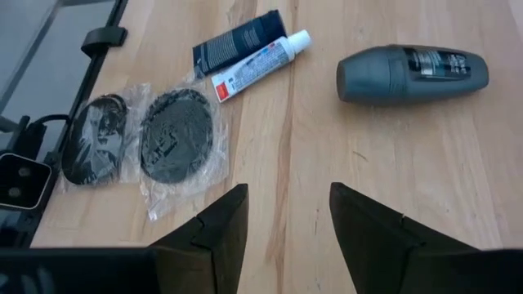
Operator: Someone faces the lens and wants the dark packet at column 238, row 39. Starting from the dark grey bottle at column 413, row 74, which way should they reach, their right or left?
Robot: right
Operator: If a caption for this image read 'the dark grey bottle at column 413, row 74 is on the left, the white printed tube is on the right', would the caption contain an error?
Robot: yes
